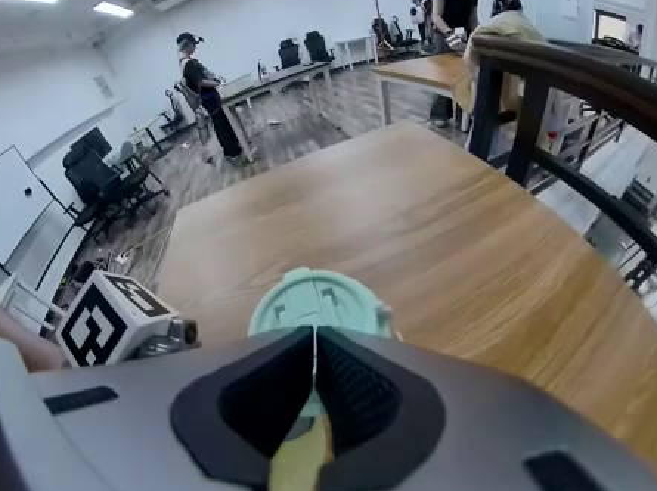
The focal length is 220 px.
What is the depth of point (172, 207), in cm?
235.8
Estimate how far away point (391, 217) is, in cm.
40.2
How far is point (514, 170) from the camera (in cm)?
44.8
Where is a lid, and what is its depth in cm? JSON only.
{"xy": [316, 298], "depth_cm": 14.8}
